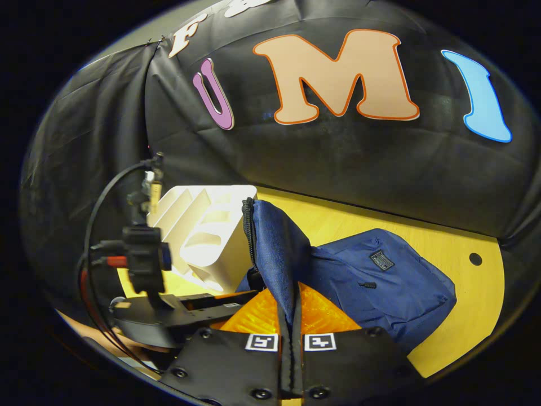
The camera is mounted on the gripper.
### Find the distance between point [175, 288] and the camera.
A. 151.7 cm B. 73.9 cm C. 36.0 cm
C.

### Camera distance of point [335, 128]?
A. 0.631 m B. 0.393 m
B.

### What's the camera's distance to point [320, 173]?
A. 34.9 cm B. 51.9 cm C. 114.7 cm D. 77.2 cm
B.

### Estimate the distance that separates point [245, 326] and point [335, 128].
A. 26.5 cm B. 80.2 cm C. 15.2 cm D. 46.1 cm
D.

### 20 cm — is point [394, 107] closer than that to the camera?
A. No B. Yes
A.

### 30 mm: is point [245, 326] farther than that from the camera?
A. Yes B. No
A.

